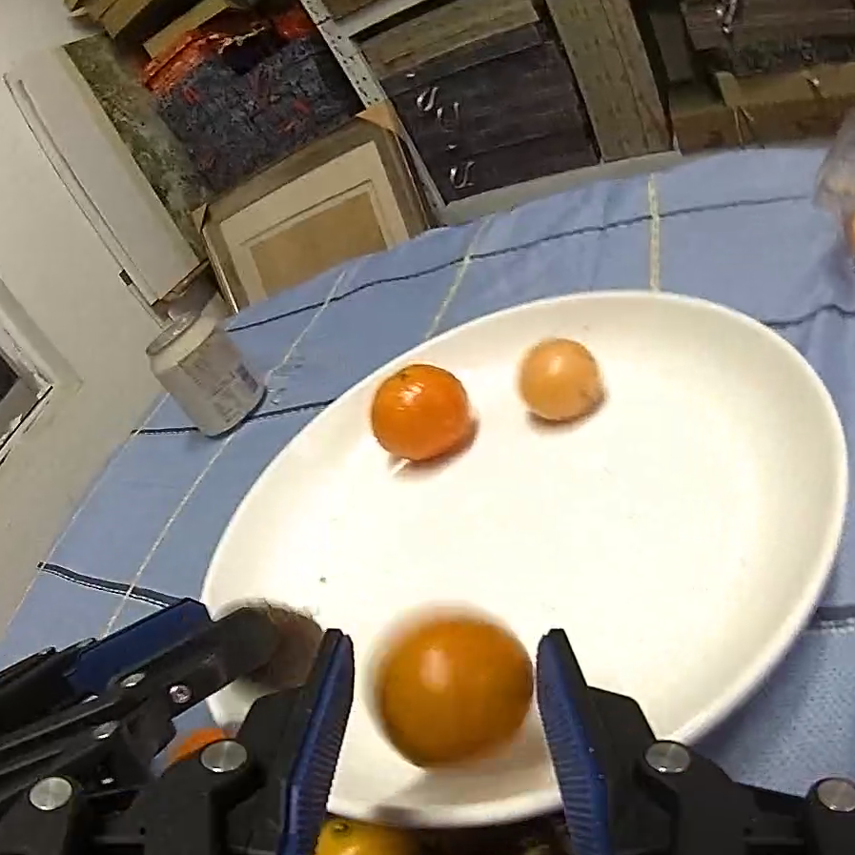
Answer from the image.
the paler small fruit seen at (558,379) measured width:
1.5 in
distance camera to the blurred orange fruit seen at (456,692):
4.8 in
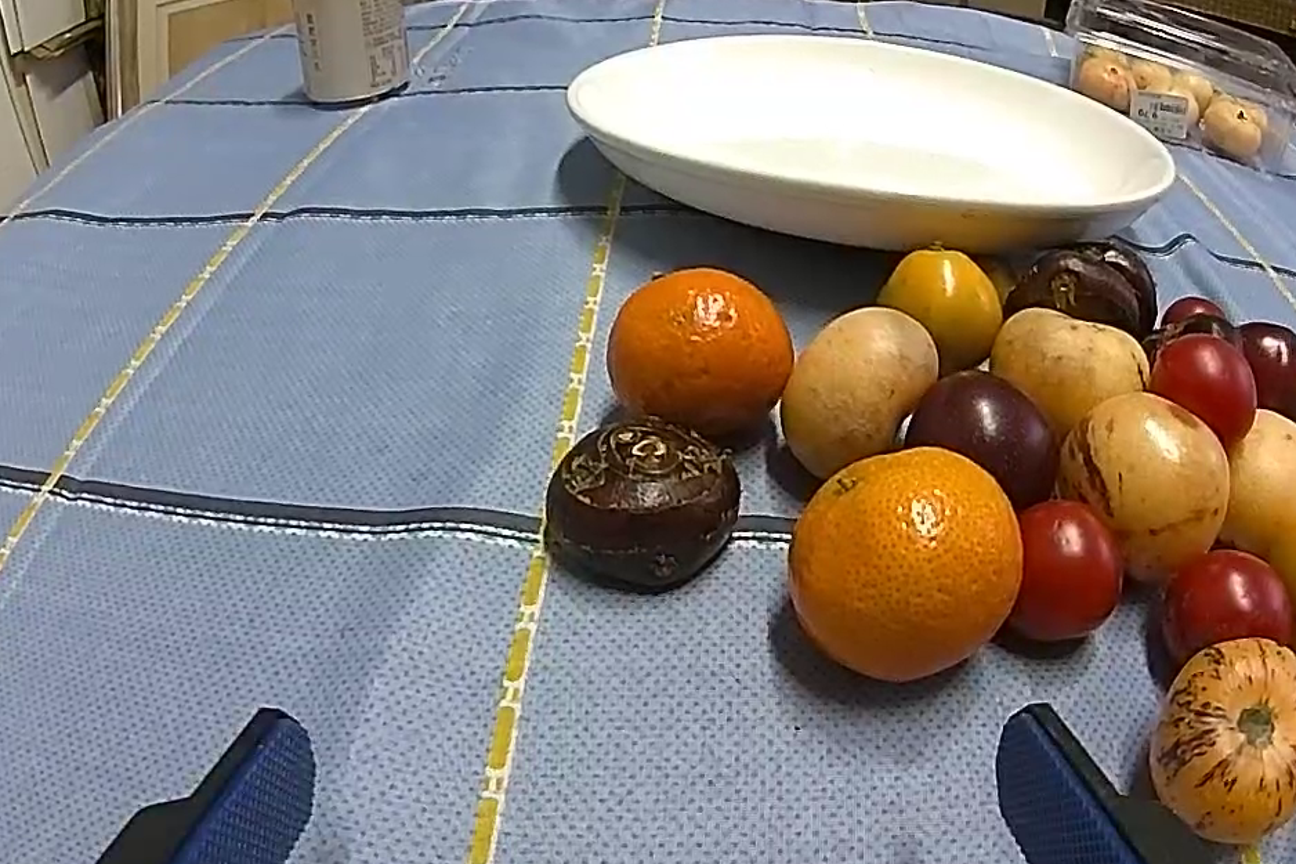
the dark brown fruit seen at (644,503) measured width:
1.6 in
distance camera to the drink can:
15.8 in
